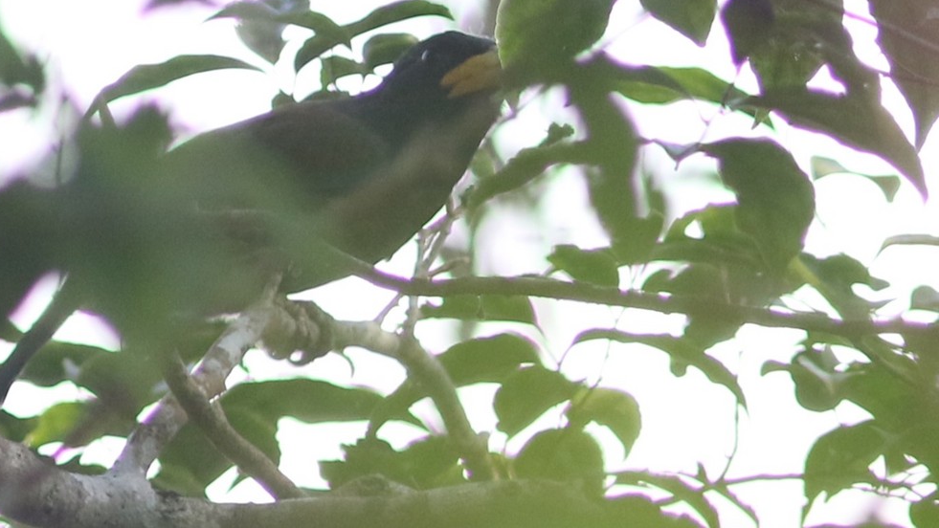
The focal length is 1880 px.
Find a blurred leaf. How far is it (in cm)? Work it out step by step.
Position in the image: (612, 162)
Edges: (587, 61), (639, 258)
Size in pixels = √((639 − 587)² + (258 − 61)²) = 204 px
Physical size ≈ 9.7 cm
Distance from the camera = focal length × physical size ÷ size in pixels = 1880 × 9.7 ÷ 204 = 89.4 cm
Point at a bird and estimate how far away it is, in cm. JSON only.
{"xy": [273, 196], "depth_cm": 88.0}
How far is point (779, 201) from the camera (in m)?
1.242
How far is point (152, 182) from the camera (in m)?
0.823
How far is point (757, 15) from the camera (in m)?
1.232
